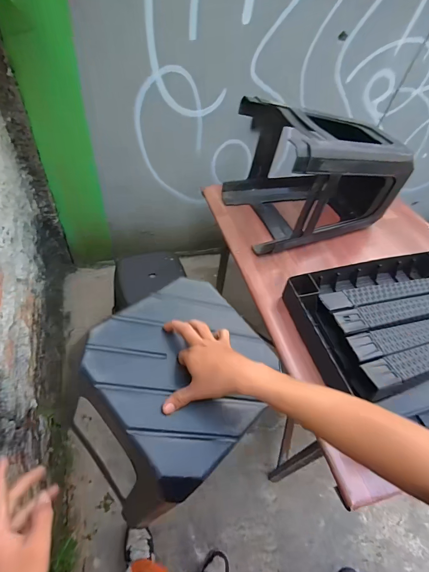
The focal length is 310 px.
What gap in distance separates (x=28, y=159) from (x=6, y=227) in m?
0.431

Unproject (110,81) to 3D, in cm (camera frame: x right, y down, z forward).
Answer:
(-38.7, -76.3, 114.5)

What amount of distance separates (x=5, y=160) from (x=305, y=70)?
3.939ft

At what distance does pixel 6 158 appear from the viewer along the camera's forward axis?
1.047 meters

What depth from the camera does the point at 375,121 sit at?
1.541 m

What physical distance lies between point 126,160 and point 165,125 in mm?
239

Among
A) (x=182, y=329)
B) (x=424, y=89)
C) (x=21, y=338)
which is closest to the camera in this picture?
(x=182, y=329)

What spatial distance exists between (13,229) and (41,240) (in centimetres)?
42.6

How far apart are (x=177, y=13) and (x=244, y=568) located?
1928 millimetres

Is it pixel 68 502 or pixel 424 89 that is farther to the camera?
pixel 424 89

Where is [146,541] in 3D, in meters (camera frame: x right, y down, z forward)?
(-0.223, 0.843, 1.013)

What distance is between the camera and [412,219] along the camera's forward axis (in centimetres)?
116.1

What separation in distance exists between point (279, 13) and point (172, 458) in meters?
1.434

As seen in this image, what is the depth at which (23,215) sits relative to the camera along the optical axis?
116.3 centimetres

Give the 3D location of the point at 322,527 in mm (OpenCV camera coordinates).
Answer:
(408, 917, 1163)

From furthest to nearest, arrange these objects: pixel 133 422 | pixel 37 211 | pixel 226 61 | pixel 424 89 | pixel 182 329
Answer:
pixel 424 89 > pixel 37 211 > pixel 226 61 > pixel 182 329 > pixel 133 422

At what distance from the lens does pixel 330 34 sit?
120.5cm

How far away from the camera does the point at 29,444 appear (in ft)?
2.833

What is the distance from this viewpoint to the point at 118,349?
44.8cm

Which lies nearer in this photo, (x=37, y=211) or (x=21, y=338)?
(x=21, y=338)

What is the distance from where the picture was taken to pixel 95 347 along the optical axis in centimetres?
43.7

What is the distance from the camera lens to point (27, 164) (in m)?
1.215

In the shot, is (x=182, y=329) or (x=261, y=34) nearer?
(x=182, y=329)
